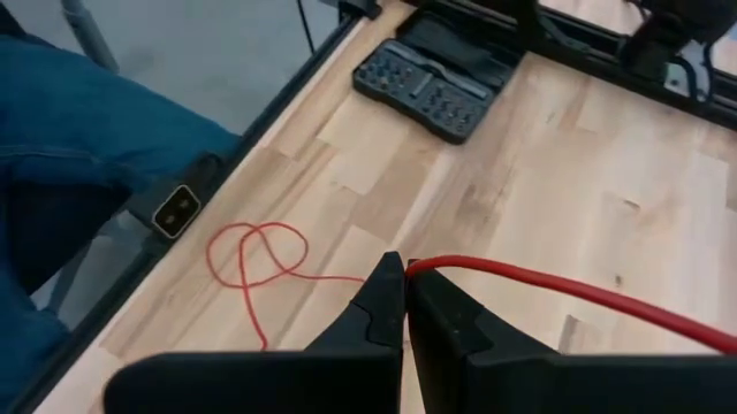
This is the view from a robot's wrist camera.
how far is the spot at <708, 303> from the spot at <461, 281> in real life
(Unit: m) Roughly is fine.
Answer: About 0.25 metres.
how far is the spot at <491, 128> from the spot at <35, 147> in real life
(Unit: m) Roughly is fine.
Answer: About 0.66 metres.
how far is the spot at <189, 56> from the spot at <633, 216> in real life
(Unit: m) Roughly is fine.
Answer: About 1.58 metres.
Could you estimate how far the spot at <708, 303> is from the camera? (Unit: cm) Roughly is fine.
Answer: About 36 centimetres.
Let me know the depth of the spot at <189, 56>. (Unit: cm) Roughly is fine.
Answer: About 146 centimetres.
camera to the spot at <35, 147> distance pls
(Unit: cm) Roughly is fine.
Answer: About 56 centimetres.
